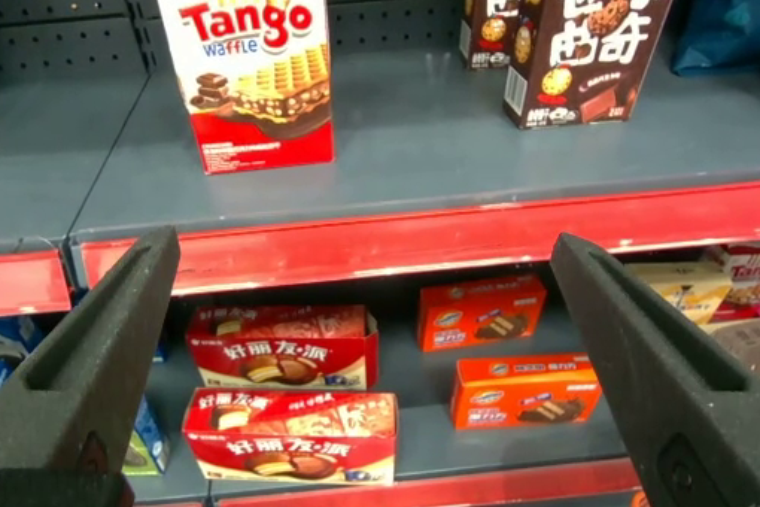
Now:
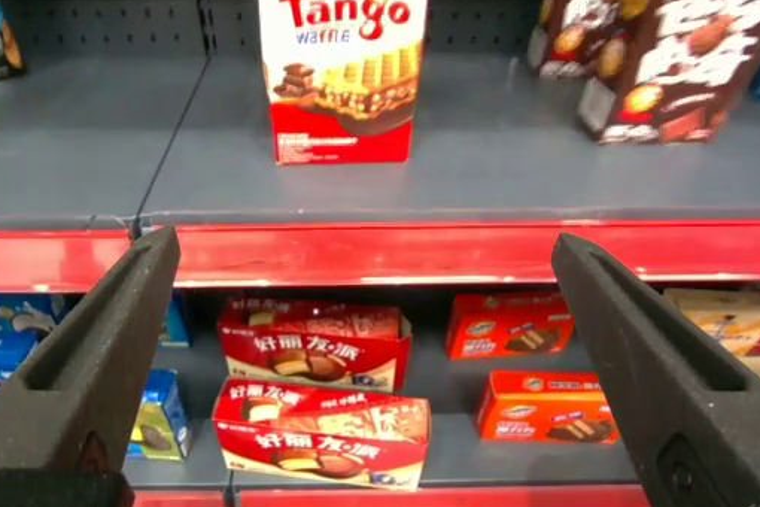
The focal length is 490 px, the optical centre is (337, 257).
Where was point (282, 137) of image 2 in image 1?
[207, 148]
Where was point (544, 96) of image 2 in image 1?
[476, 86]
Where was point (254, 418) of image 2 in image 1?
[223, 426]
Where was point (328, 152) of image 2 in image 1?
[254, 158]
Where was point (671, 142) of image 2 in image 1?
[591, 121]
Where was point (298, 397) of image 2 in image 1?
[266, 402]
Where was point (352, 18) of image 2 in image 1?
[255, 27]
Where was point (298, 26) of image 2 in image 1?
[204, 39]
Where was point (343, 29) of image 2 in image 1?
[248, 38]
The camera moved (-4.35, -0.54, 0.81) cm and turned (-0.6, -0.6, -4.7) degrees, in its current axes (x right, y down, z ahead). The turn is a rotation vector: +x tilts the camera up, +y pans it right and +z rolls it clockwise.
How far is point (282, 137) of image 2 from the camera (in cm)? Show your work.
In image 1: (207, 148)
Lens distortion: small
With the camera's turn undone = (207, 148) rotated by (0.6, 0.6, 4.7) degrees = (222, 133)
Parallax in x = 222 − 282 = -60 px
Pixels from centre = 222 − 337 = -115 px
Depth = (focal length × move right − pixels from centre × move ahead) ÷ parallax = (490 × (-4.35) − (-115) × 0.81) ÷ (-60) = (-2131.5 − (-93.15)) ÷ (-60) = -2038.35 ÷ (-60) = 34.0 cm
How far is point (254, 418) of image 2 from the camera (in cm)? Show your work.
In image 1: (223, 426)
Lens distortion: small
With the camera's turn undone = (223, 426) rotated by (0.6, 0.6, 4.7) degrees = (216, 410)
Parallax in x = 216 − 254 = -38 px
Pixels from centre = 216 − 337 = -121 px
Depth = (focal length × move right − pixels from centre × move ahead) ÷ parallax = (490 × (-4.35) − (-121) × 0.81) ÷ (-38) = (-2131.5 − (-98.01)) ÷ (-38) = -2033.49 ÷ (-38) = 53.5 cm
